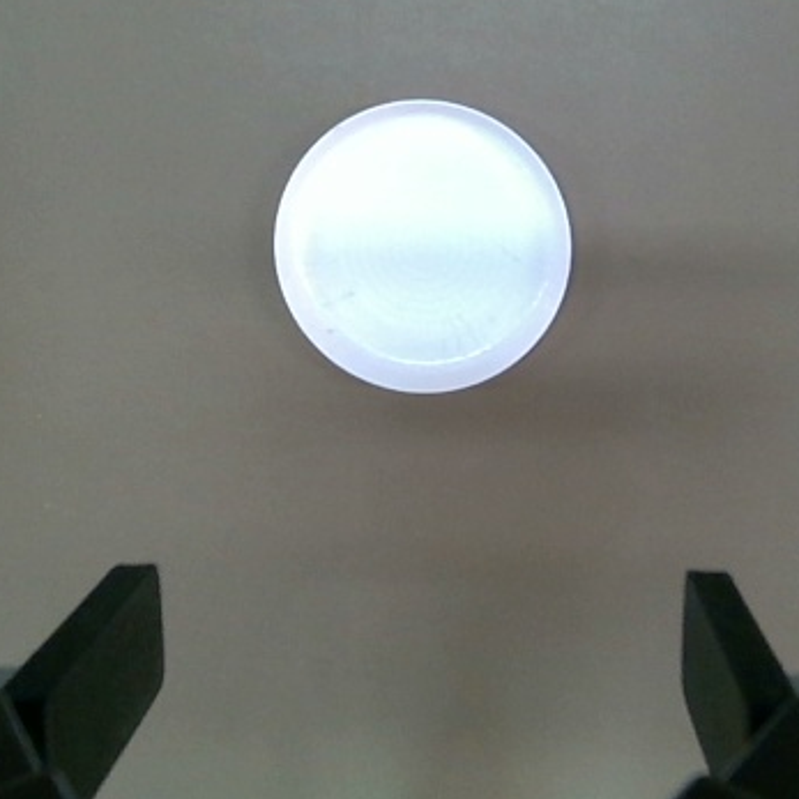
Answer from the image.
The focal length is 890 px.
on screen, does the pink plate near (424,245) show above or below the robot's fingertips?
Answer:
above
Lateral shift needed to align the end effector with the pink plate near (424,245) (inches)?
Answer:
left by 1.0 inches
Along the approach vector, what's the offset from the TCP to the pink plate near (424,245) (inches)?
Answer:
16.2 inches
